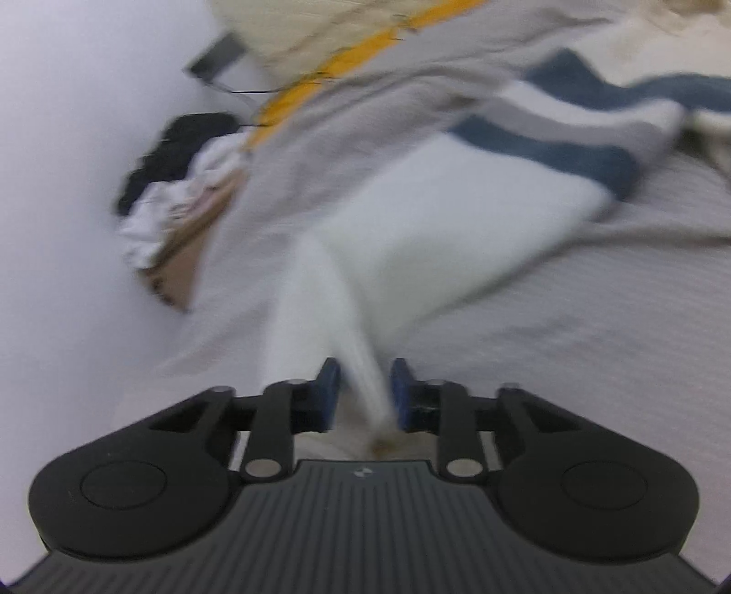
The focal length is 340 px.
Which is farther from the spot the photo was taken from, the grey cover at pixel (594,343) or the spot at (146,352)?
Answer:
The spot at (146,352).
How far into the scene is the cardboard box at pixel (182,255), counting from the camera?
Answer:
Roughly 740 mm.
Order the spot at (606,373) and the spot at (516,418) by distance to the camera: which is closest?
Answer:
The spot at (516,418).
Need depth of the spot at (181,66) from the camera.
Answer:
Roughly 743 mm.
Say how far the grey cover at pixel (594,343) is from the cardboard box at pixel (182,255).
Answer:
Roughly 821 mm.
Camera-to-spot at (166,386) range?
Answer:
Roughly 311 mm.
